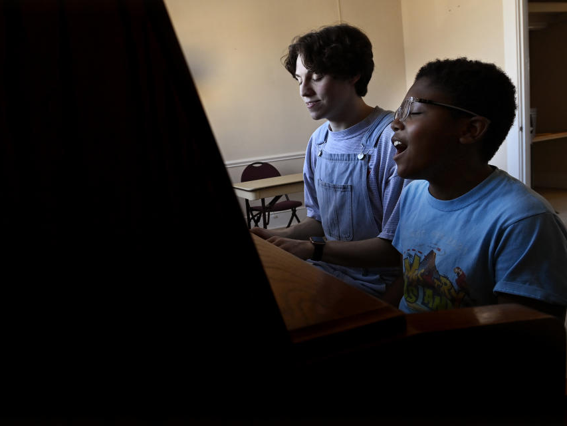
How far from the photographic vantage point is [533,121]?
5.92 m

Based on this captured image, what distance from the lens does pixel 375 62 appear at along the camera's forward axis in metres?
6.53

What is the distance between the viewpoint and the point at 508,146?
492cm

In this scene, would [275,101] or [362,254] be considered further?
[275,101]

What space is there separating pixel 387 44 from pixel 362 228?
18.9 feet

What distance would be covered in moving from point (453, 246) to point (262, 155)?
5.26 metres

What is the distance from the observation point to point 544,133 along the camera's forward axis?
7.17m

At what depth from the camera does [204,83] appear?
580cm

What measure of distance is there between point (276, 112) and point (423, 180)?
5136 mm

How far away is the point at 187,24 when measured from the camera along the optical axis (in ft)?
18.3

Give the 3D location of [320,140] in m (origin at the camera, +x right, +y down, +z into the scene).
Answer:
(0.15, -0.30, 1.84)

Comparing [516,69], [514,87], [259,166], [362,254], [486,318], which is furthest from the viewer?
[259,166]

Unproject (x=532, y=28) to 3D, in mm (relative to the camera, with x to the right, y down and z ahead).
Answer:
(3981, -2942, 7098)

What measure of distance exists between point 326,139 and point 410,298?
2.82ft

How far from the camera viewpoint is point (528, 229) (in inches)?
35.6

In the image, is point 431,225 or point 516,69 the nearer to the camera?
point 431,225

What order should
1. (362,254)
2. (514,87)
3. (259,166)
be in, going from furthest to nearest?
(259,166)
(362,254)
(514,87)

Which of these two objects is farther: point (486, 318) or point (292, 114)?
point (292, 114)

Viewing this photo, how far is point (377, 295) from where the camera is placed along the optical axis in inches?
57.4

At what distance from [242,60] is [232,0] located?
759mm

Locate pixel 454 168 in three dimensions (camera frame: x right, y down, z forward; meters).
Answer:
(0.42, -0.11, 1.09)

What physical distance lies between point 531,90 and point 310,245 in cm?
760

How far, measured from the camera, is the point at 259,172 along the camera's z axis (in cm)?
574
